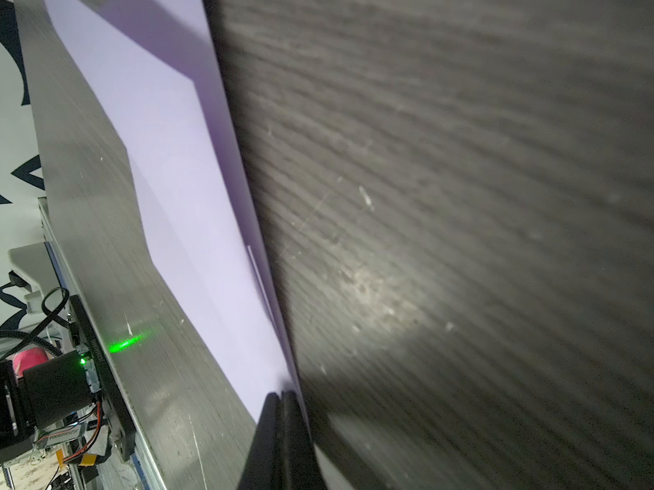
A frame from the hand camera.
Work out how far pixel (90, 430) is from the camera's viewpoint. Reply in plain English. 28.4 centimetres or so.
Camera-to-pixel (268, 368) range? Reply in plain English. Around 9.4 centimetres.
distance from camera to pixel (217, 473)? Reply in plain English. About 14.7 centimetres.
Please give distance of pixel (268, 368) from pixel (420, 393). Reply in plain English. 5.1 centimetres
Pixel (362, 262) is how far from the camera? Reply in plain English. Pixel (362, 262) sits about 6.8 centimetres away.
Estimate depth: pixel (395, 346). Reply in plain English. I'd say 6.8 centimetres.
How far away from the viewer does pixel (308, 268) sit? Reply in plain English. About 7.8 centimetres from the camera.
